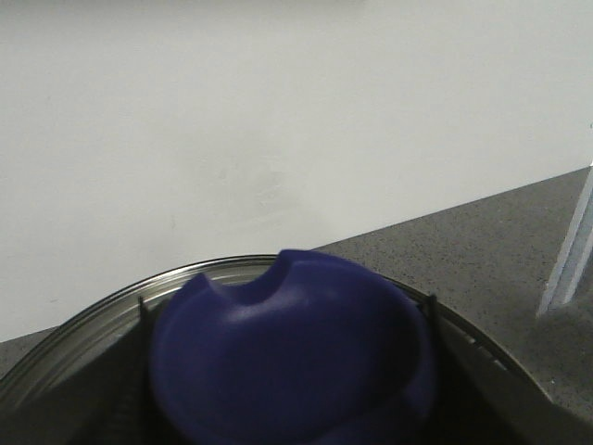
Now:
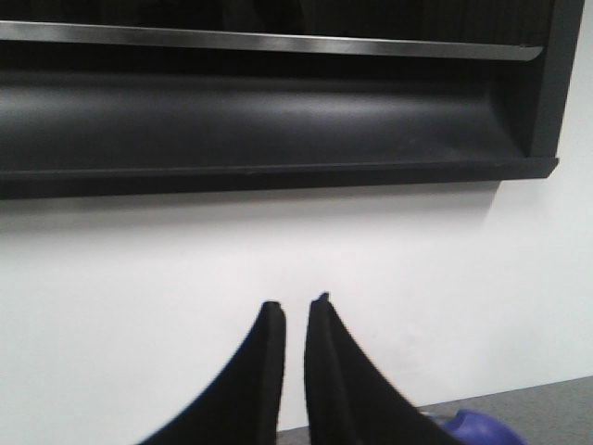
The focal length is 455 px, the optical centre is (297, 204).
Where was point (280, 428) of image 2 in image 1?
hidden
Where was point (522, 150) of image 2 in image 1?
out of view
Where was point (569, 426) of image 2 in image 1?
[460, 255]
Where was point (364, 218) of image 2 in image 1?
out of view
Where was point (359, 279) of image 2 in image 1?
[185, 92]
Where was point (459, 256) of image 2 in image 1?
[332, 52]
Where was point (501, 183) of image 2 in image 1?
out of view
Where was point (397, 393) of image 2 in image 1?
on the gripper
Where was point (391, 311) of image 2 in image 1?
[242, 139]
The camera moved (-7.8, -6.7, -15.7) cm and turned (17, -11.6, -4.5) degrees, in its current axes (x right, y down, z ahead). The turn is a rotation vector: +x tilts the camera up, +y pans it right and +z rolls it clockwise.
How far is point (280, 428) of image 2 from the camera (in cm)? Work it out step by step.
Match in image 1: hidden, so can't triangulate
Estimated depth: about 53.6 cm
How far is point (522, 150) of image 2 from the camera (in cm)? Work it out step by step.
Match in image 1: out of view, so can't triangulate
Estimated depth: about 46.0 cm
